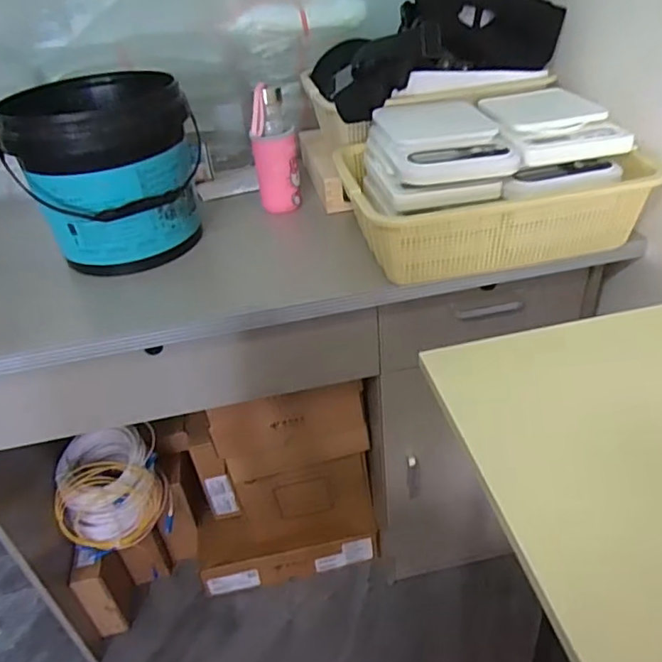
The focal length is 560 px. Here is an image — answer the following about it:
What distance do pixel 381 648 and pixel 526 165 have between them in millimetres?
900

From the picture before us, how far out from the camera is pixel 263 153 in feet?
2.690

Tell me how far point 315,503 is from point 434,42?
862mm

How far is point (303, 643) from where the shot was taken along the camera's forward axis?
1.089 metres

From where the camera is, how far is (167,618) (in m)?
1.202

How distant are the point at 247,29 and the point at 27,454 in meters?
0.799

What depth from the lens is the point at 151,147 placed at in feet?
2.347

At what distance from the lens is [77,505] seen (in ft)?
3.361

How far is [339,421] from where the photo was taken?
96.1 centimetres

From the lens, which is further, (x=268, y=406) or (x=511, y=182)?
(x=268, y=406)

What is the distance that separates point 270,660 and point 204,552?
26.1 centimetres

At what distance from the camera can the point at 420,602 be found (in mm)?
1108

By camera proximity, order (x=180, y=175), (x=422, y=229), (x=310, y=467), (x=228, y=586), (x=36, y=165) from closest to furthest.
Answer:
(x=422, y=229) → (x=36, y=165) → (x=180, y=175) → (x=310, y=467) → (x=228, y=586)

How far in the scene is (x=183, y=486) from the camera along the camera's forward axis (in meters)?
1.163

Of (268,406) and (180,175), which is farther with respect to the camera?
(268,406)

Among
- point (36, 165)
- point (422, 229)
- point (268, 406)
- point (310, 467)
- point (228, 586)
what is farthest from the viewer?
point (228, 586)

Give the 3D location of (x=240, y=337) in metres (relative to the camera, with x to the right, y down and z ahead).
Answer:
(-0.122, 0.009, 0.755)

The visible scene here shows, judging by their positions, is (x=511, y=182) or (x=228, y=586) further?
(x=228, y=586)

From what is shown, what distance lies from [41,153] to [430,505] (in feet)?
2.584

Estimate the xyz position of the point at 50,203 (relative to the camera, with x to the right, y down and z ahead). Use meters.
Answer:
(-0.341, -0.155, 0.678)

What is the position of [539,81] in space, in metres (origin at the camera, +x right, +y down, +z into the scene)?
(0.294, -0.353, 0.785)

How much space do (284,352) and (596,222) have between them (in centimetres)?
44.0

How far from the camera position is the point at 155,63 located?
0.963m
